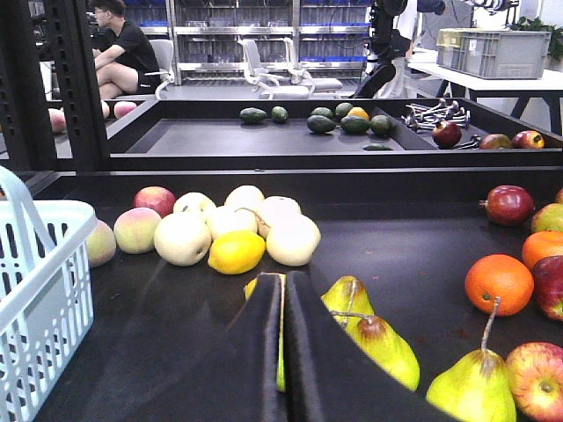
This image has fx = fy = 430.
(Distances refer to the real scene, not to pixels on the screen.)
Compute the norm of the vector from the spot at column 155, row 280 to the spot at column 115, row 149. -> About 60.6 centimetres, straight-line.
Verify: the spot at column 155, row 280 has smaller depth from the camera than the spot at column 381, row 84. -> Yes
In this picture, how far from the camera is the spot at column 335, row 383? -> Looks like 6.8 centimetres.
